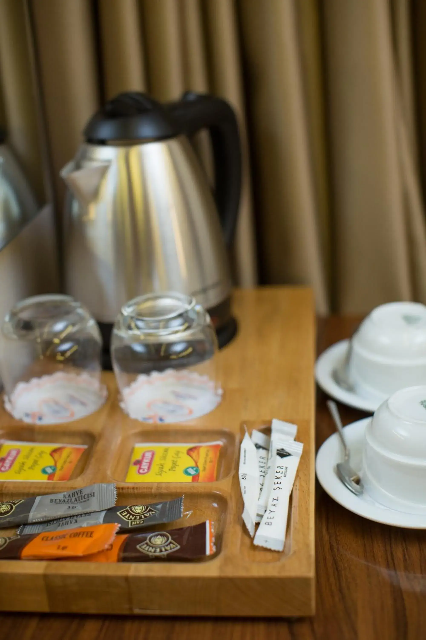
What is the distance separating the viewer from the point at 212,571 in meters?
0.48

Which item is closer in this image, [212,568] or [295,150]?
[212,568]

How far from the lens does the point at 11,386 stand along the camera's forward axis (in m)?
0.74

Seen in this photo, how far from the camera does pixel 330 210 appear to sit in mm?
1022

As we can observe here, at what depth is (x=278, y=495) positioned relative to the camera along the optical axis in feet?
1.78

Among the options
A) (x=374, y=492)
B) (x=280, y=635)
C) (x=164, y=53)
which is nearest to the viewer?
(x=280, y=635)

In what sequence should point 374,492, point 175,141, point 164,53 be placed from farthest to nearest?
point 164,53 → point 175,141 → point 374,492

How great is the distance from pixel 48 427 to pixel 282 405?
0.24 meters

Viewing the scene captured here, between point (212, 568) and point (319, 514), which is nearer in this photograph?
point (212, 568)

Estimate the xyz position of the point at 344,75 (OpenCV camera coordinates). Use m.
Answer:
(0.18, -0.33, 0.92)

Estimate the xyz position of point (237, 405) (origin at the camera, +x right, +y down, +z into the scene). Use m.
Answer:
(0.03, 0.09, 0.70)

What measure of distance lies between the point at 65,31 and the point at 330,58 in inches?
14.2

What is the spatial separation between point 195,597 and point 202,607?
1 cm

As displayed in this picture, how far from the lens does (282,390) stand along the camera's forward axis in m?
0.72

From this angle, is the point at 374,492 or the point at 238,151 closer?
the point at 374,492

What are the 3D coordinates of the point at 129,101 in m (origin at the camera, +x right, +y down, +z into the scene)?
(-0.09, -0.24, 0.73)

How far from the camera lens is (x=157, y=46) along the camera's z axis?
0.91 m

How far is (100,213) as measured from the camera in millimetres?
743

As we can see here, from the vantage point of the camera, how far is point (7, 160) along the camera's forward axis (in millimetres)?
838

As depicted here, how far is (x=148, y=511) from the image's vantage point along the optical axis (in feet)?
1.77

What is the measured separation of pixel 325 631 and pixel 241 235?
0.62 metres

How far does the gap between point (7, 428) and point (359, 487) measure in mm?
359
